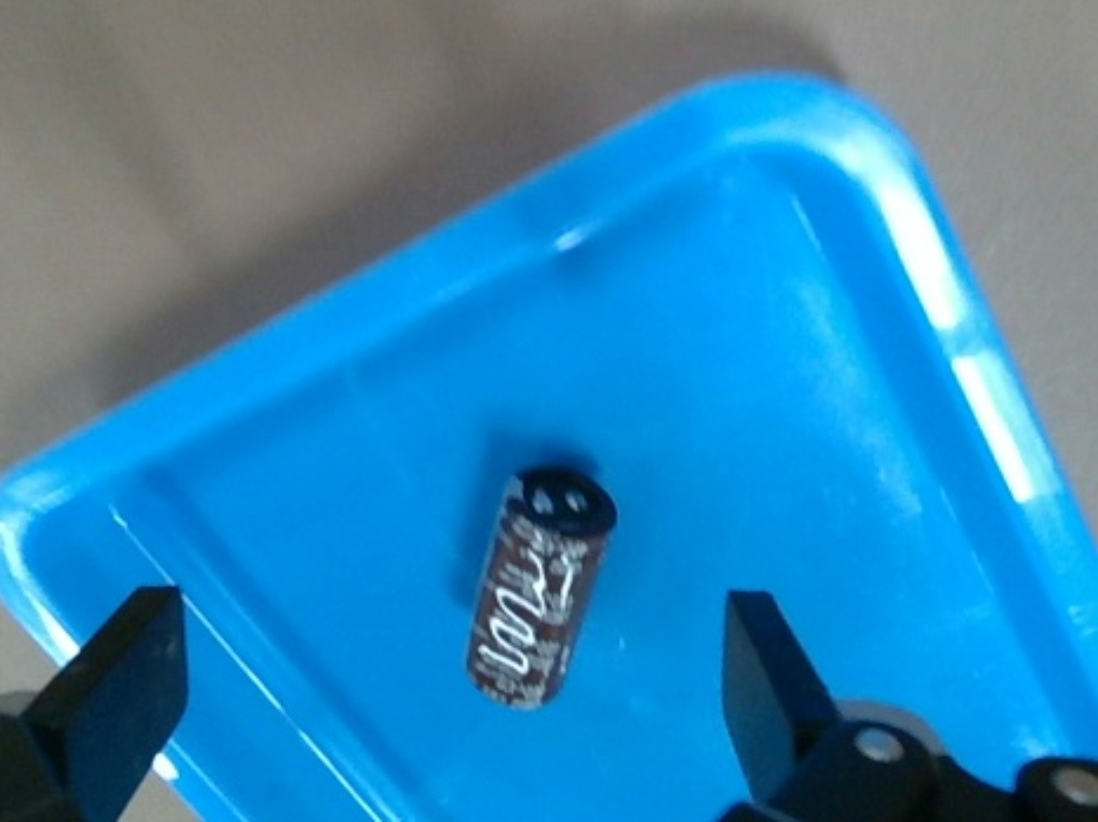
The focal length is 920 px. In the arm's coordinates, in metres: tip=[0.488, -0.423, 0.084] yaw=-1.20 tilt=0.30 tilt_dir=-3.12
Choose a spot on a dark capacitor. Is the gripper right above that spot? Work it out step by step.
Dark capacitor: pixel (538, 590)
Going straight down, the gripper lands at: (506, 408)
Error right in the picture ~ 0.010 m
Error up in the picture ~ -0.037 m
Picture right, in the arm's axes = (cos(yaw), sin(yaw)) = (cos(-1.20), sin(-1.20)) = (0.362, -0.932)
Picture up, in the arm's axes = (-sin(yaw), cos(yaw)) = (0.932, 0.362)
Move = error right * picture right + error up * picture up = 0.010 * (0.362, -0.932) + (-0.037) * (0.932, 0.362) = (-0.031, -0.023) m
Goal = tip + move = (0.488, -0.423) + (-0.031, -0.023) = (0.457, -0.446) m
Distance to move = sqrt((-0.031)**2 + (-0.023)**2) = 0.039 m
Lined up (within 0.02 m)? 0.039 >= 0.02, so no
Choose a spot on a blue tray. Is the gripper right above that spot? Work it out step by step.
Blue tray: pixel (811, 333)
Going straight down, the gripper lands at: (506, 408)
Error right in the picture ~ 0.077 m
Error up in the picture ~ 0.025 m
Picture right, in the arm's axes = (cos(yaw), sin(yaw)) = (cos(-1.20), sin(-1.20)) = (0.362, -0.932)
Picture up, in the arm's axes = (-sin(yaw), cos(yaw)) = (0.932, 0.362)
Move = error right * picture right + error up * picture up = 0.077 * (0.362, -0.932) + 0.025 * (0.932, 0.362) = (0.051, -0.063) m
Goal = tip + move = (0.488, -0.423) + (0.051, -0.063) = (0.539, -0.486) m
Distance to move = sqrt(0.051**2 + (-0.063)**2) = 0.081 m
Lined up (within 0.02 m)? 0.081 >= 0.02, so no
